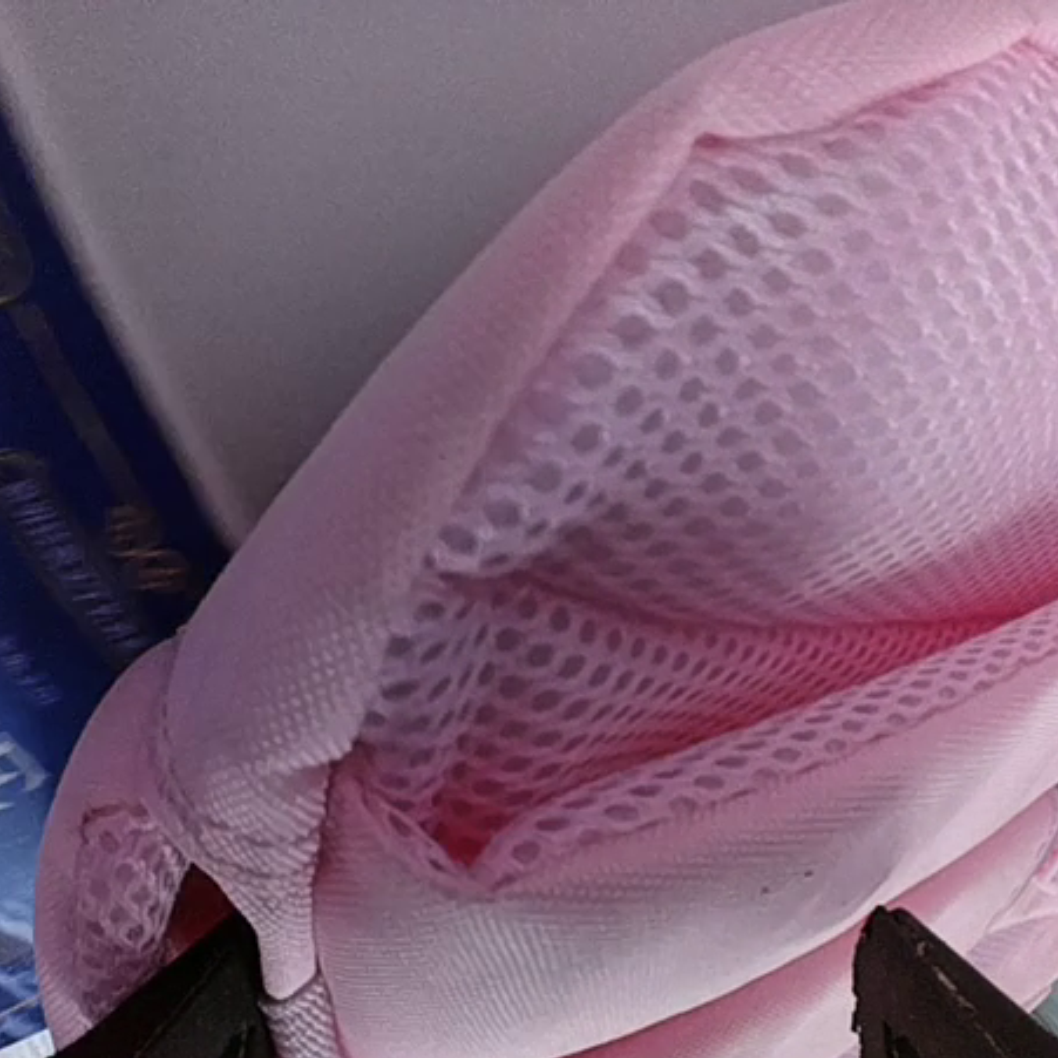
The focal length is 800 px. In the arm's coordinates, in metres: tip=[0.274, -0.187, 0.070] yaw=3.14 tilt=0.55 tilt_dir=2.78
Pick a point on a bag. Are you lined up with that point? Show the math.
Bag: pixel (824, 538)
Where the gripper would land: (580, 952)
Gap right in the picture ≈ 0.042 m
Gap up in the picture ≈ 0.042 m
Picture right, in the arm's axes = (cos(yaw), sin(yaw)) = (cos(3.14), sin(3.14)) = (-1.000, 0.002)
Picture up, in the arm's axes = (-sin(yaw), cos(yaw)) = (-0.002, -1.000)
Move = gap right × picture right + gap up × picture up = 0.042 × (-1.000, 0.002) + 0.042 × (-0.002, -1.000) = (-0.042, -0.042) m
Goal = tip + move = (0.274, -0.187) + (-0.042, -0.042) = (0.232, -0.229) m
Distance to move = √((-0.042)² + (-0.042)²) = 0.059 m
Lined up (within 0.02 m)? 0.059 ≥ 0.02, so no
